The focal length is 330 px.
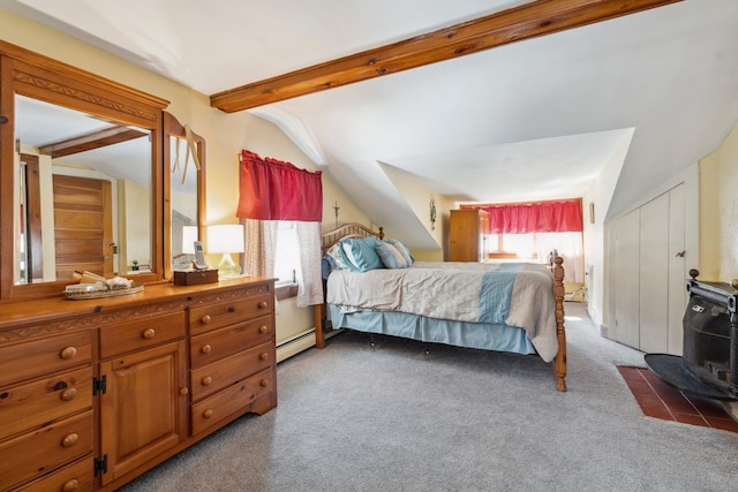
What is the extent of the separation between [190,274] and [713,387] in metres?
3.28

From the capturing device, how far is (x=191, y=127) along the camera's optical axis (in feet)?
7.55

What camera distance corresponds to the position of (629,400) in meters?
2.28

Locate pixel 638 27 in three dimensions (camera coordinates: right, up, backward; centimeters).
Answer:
(143, 116, -177)

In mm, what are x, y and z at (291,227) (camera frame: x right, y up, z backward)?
(-775, 184, -3326)

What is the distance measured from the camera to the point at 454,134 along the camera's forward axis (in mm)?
2898

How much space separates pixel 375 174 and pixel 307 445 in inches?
104

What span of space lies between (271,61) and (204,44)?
0.36m

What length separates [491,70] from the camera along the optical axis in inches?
85.3

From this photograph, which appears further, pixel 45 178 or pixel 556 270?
pixel 556 270

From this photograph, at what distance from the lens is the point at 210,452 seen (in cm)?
178

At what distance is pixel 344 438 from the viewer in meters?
1.90

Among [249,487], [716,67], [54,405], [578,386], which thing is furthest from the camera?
[578,386]

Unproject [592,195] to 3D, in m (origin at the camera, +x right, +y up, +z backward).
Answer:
(3.16, 0.72, -4.72)

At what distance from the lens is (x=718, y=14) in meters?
1.69

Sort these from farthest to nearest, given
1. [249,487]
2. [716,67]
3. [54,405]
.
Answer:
[716,67], [249,487], [54,405]

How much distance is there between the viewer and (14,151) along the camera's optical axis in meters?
1.48

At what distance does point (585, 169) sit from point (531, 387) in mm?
2709

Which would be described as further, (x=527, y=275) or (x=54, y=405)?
(x=527, y=275)

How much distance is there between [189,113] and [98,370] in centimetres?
169

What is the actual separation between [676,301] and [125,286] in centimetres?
410

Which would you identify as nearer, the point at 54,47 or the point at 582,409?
the point at 54,47

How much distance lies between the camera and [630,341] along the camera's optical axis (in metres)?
3.38
